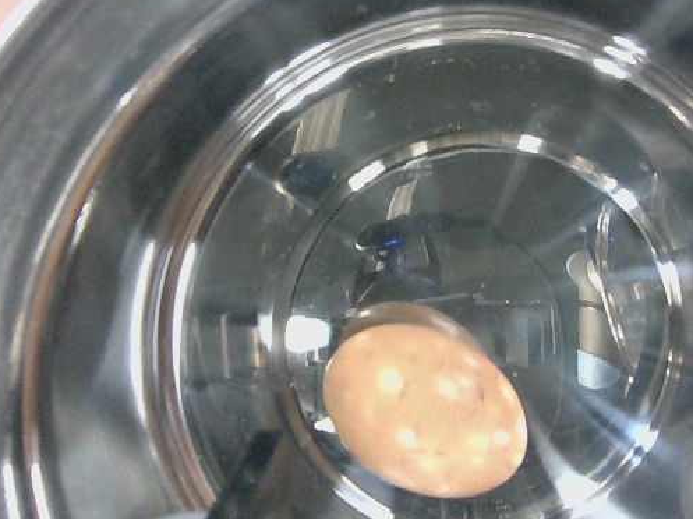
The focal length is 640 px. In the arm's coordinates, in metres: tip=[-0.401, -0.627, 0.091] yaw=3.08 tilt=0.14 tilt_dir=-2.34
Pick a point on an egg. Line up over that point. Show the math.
Egg: pixel (423, 408)
Spot straight below the gripper: (473, 426)
Error right in the picture ≈ -0.013 m
Error up in the picture ≈ 0.005 m
Picture right, in the arm's axes = (cos(yaw), sin(yaw)) = (cos(3.08), sin(3.08)) = (-0.998, 0.062)
Picture up, in the arm's axes = (-sin(yaw), cos(yaw)) = (-0.062, -0.998)
Move = error right × picture right + error up × picture up = -0.013 × (-0.998, 0.062) + 0.005 × (-0.062, -0.998) = (0.013, -0.006) m
Goal = tip + move = (-0.401, -0.627) + (0.013, -0.006) = (-0.388, -0.633) m
Length of the move = √(0.013² + (-0.006)²) = 0.014 m
Lined up already (within 0.02 m)? 0.014 < 0.02, so yes
